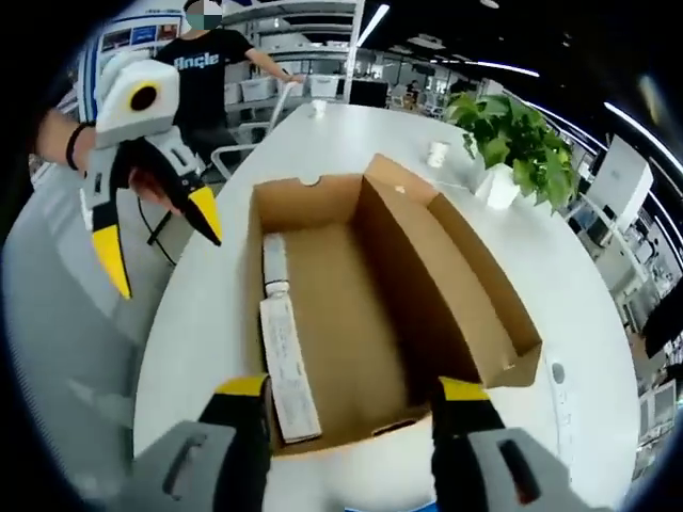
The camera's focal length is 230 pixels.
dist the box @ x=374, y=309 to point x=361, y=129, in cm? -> ~78.3 cm
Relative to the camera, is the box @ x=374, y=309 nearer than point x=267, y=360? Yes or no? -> no
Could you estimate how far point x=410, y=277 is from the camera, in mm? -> Somewhere near 223 mm.
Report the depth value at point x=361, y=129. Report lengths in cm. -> About 75.1 cm.
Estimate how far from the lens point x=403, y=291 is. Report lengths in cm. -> Approximately 23.6 cm.
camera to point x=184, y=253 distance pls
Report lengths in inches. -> That's 11.2 in.
